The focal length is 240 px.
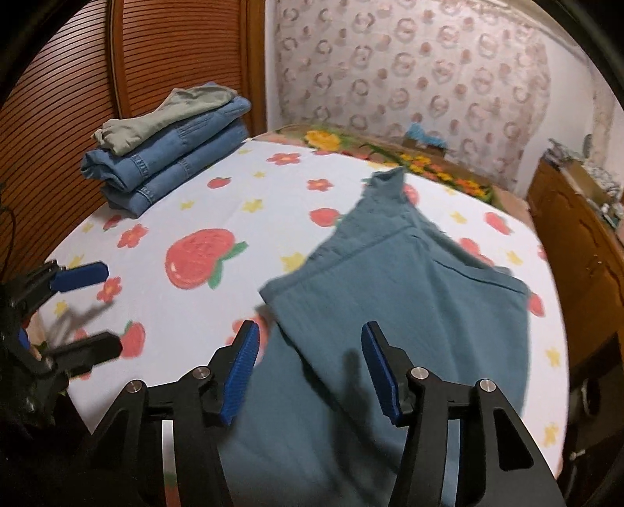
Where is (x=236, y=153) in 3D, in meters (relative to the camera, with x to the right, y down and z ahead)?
(-0.118, -0.189, 0.358)

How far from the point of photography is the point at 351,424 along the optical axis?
0.360ft

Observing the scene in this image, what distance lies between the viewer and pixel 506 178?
1.419m

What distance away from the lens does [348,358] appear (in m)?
0.132

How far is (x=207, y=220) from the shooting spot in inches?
9.02

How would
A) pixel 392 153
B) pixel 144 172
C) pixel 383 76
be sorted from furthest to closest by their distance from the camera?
pixel 383 76, pixel 392 153, pixel 144 172

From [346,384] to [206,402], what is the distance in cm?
8.0

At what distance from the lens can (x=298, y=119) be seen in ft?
6.492

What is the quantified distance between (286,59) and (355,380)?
2421mm

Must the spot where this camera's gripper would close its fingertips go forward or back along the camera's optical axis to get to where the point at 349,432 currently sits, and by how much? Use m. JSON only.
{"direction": "back", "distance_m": 0.023}

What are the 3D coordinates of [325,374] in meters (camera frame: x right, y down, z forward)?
(0.009, 0.057, 0.125)

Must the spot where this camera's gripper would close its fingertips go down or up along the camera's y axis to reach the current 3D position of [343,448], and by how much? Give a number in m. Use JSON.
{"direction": "down", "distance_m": 0.055}

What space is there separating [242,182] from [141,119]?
0.177 m

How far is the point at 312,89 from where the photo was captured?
172.5cm

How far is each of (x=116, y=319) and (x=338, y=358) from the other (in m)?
0.167

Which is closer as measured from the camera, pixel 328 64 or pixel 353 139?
pixel 353 139

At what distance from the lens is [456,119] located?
1381mm

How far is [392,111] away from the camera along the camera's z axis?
1596 millimetres

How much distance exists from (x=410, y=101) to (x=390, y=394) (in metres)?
2.097

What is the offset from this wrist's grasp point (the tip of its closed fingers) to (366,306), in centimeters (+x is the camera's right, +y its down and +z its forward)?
(3.7, -1.2, 2.7)

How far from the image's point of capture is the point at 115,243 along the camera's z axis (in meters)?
0.205

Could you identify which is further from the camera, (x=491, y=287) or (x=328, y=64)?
(x=328, y=64)

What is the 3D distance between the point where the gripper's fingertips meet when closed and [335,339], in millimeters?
19

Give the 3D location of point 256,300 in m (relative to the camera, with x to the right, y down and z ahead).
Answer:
(-0.036, 0.022, 0.168)

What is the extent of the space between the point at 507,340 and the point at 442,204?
0.606 ft

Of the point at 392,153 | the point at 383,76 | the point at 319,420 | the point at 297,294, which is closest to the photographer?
the point at 319,420

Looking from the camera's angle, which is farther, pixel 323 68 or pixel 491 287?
pixel 323 68
